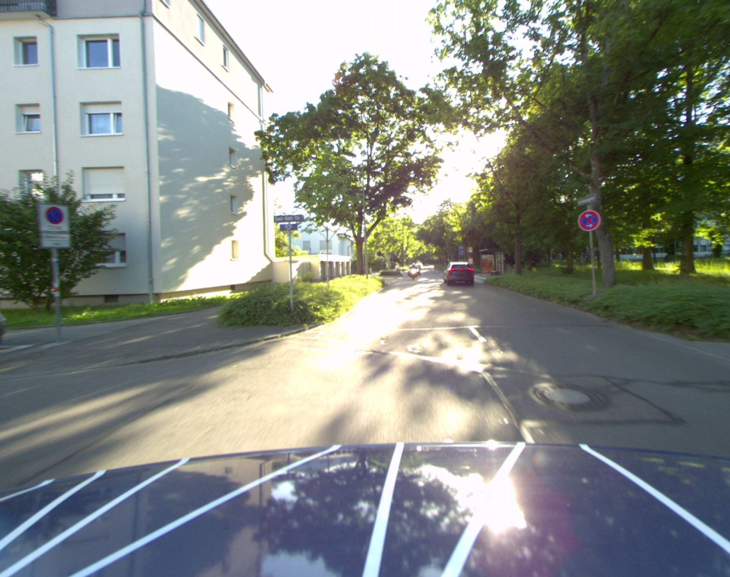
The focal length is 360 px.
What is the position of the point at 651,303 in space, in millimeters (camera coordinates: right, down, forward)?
(6318, 343, 7271)

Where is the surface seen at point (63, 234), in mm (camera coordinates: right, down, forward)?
(-6541, -1216, 8527)

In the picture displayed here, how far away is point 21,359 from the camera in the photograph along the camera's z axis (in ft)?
26.5

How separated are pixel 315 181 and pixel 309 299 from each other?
20.4 ft

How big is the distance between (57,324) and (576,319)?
1476 cm

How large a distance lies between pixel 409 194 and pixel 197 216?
14.2 meters

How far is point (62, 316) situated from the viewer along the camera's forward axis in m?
12.8

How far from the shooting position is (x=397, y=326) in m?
9.86

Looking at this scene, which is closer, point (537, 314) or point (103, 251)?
point (537, 314)

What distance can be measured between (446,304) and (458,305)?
2.13 ft

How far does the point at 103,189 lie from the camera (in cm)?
1596

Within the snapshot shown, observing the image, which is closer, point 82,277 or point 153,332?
point 153,332

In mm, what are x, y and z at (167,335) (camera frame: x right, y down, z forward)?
(-4930, 1154, 9760)

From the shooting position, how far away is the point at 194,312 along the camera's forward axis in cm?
1390

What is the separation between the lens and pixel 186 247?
17.4 m

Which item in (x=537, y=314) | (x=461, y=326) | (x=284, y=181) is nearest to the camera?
(x=461, y=326)

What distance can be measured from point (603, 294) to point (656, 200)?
6.21 meters

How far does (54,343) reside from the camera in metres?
9.33

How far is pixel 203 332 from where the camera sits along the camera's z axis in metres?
9.94

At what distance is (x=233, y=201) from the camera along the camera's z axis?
22.2 metres

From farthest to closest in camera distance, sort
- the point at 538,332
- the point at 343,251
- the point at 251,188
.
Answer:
the point at 343,251, the point at 251,188, the point at 538,332

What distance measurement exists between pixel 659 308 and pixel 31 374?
12114mm

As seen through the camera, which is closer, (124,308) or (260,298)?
(260,298)
